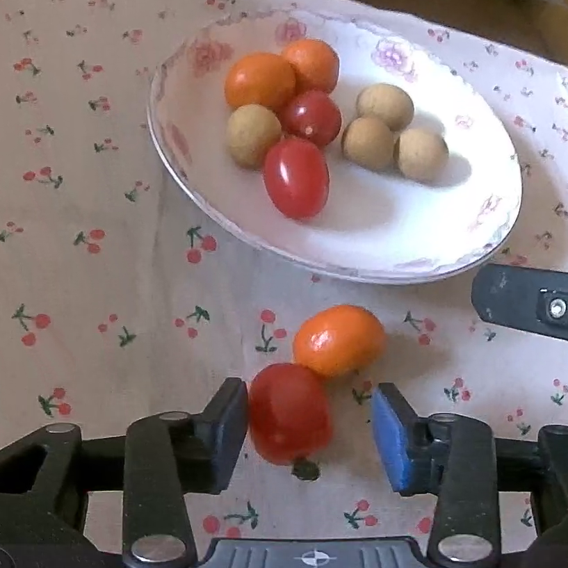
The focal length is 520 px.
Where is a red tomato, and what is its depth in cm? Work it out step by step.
Pixel: (290, 414)
Edges: (283, 363), (295, 462)
Span in pixels = √((295 − 283)² + (462 − 363)²) = 100 px
Real span ≈ 3.3 cm
Depth = focal length × real span / span in pixels = 520 × 3.3 / 100 = 17.2 cm
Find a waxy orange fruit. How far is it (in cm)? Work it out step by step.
Pixel: (338, 340)
Edges: (293, 357), (382, 325)
Span in pixels = √((382 − 293)² + (357 − 325)²) = 95 px
Real span ≈ 3.5 cm
Depth = focal length × real span / span in pixels = 520 × 3.5 / 95 = 19.2 cm
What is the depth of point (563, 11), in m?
0.993
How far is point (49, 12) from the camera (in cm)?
27.1
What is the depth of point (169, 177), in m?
0.230
